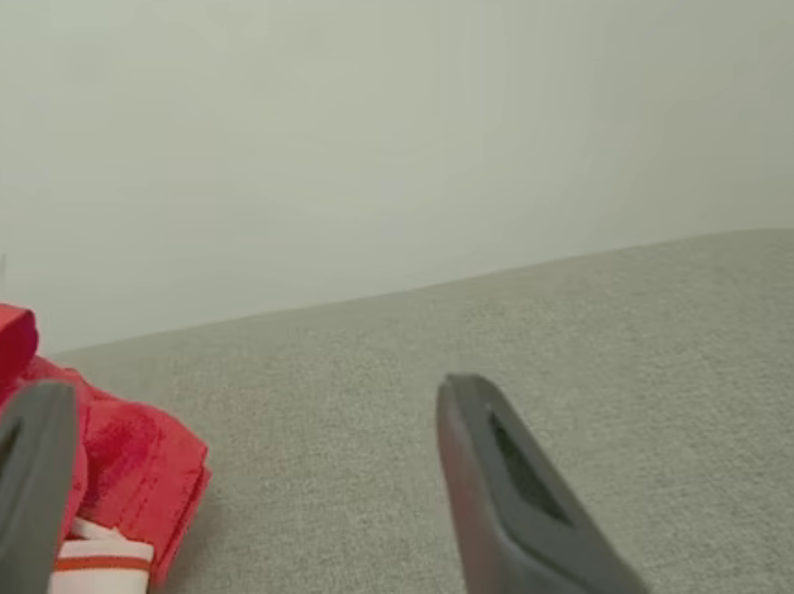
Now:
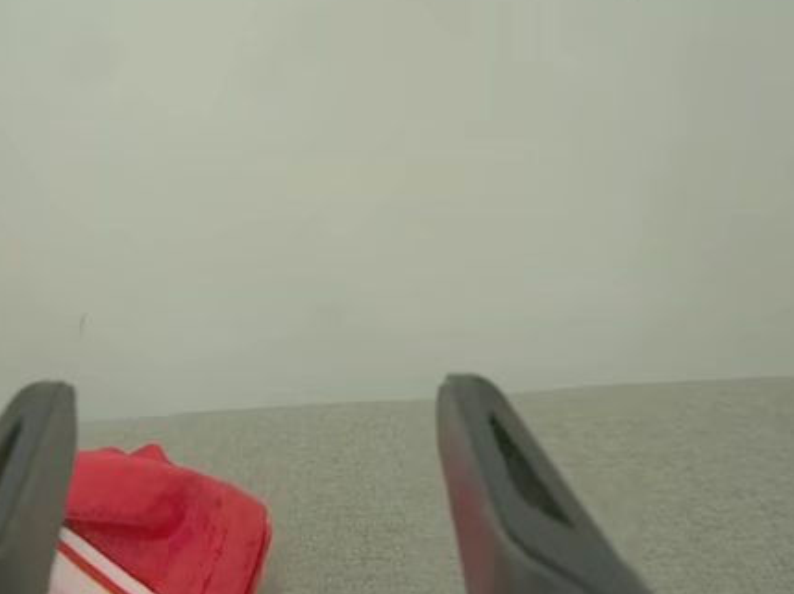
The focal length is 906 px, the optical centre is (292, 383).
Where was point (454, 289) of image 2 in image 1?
[380, 184]
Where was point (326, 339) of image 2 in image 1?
[255, 252]
